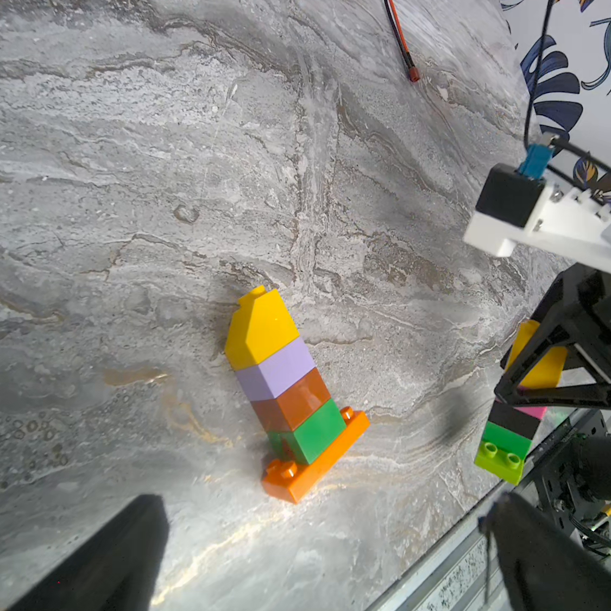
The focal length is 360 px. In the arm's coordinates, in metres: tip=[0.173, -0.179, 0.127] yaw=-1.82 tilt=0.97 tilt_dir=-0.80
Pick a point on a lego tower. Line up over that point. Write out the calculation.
Lego tower: pixel (311, 430)
Where the gripper would land: (190, 475)
Gap right in the picture ≈ 0.054 m
Gap up in the picture ≈ 0.021 m
Picture right, in the arm's axes = (cos(yaw), sin(yaw)) = (cos(-1.82), sin(-1.82)) = (-0.247, -0.969)
Picture up, in the arm's axes = (-sin(yaw), cos(yaw)) = (0.969, -0.247)
Move = gap right × picture right + gap up × picture up = 0.054 × (-0.247, -0.969) + 0.021 × (0.969, -0.247) = (0.007, -0.058) m
Target = tip + move = (0.173, -0.179) + (0.007, -0.058) = (0.180, -0.237) m
Length of the move = √(0.007² + (-0.058)²) = 0.058 m
Lined up before moving (within 0.02 m)? 0.058 ≥ 0.02, so no
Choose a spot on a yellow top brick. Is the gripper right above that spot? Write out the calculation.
Yellow top brick: pixel (264, 331)
Where the gripper would land: (190, 475)
Gap right in the picture ≈ 0.024 m
Gap up in the picture ≈ 0.069 m
Picture right, in the arm's axes = (cos(yaw), sin(yaw)) = (cos(-1.82), sin(-1.82)) = (-0.247, -0.969)
Picture up, in the arm's axes = (-sin(yaw), cos(yaw)) = (0.969, -0.247)
Move = gap right × picture right + gap up × picture up = 0.024 × (-0.247, -0.969) + 0.069 × (0.969, -0.247) = (0.061, -0.040) m
Target = tip + move = (0.173, -0.179) + (0.061, -0.040) = (0.234, -0.219) m
Length of the move = √(0.061² + (-0.040)²) = 0.073 m
Lined up (within 0.02 m)? 0.073 ≥ 0.02, so no
